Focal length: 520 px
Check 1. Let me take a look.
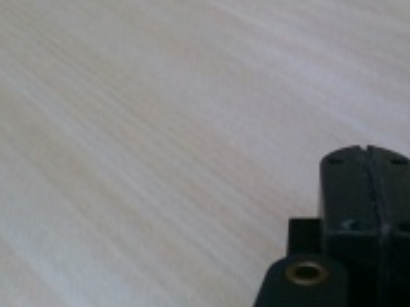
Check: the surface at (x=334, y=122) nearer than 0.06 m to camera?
nope
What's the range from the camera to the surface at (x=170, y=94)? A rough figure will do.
0.16 m
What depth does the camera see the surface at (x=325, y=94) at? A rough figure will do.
0.14 m
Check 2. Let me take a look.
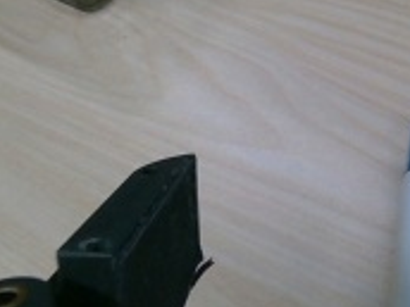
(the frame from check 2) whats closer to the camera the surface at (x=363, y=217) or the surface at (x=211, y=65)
the surface at (x=363, y=217)
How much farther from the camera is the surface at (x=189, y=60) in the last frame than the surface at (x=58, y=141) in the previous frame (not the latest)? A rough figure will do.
0.06 m
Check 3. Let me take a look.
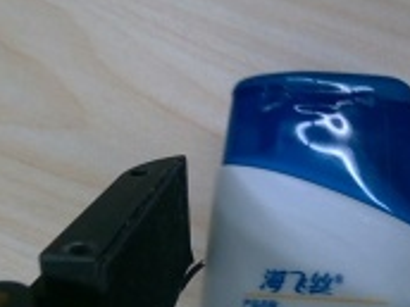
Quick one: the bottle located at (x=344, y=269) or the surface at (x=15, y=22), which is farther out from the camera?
the surface at (x=15, y=22)
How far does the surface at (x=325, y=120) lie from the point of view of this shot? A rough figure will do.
0.10 m
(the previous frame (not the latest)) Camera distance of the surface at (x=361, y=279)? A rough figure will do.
0.16 m
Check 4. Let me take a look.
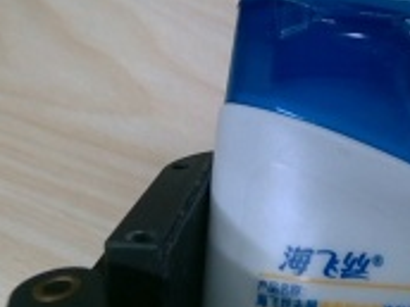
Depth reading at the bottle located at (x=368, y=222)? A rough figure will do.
0.07 m
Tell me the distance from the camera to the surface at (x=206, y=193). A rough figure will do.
0.09 m
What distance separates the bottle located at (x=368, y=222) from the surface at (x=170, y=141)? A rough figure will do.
0.09 m
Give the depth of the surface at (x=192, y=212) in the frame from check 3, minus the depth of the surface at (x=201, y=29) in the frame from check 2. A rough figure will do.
-0.10 m
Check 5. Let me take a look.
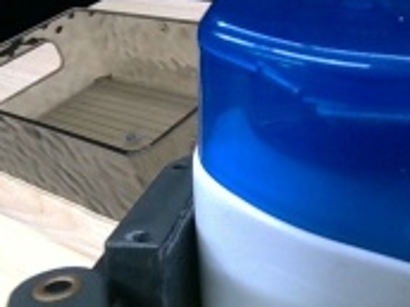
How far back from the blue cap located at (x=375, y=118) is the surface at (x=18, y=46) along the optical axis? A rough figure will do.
0.45 m
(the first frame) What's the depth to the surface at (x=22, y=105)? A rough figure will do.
0.18 m
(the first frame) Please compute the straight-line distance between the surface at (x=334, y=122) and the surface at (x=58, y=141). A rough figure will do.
0.08 m
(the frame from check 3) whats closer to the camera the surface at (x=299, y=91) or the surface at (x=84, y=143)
the surface at (x=299, y=91)
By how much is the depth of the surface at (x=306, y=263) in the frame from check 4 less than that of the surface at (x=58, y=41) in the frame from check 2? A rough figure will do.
0.18 m
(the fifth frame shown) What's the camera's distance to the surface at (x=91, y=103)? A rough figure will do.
0.53 m
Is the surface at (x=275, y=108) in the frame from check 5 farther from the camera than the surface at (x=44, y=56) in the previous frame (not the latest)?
nope
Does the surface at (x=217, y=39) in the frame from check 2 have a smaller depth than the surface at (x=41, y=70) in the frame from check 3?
nope
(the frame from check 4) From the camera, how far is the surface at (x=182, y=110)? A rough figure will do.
0.16 m
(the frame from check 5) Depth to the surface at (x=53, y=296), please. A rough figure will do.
0.07 m
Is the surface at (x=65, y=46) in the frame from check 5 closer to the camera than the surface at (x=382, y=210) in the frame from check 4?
nope
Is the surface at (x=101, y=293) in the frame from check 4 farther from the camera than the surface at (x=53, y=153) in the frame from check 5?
nope
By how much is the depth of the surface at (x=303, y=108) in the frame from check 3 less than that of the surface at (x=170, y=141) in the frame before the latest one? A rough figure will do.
0.06 m
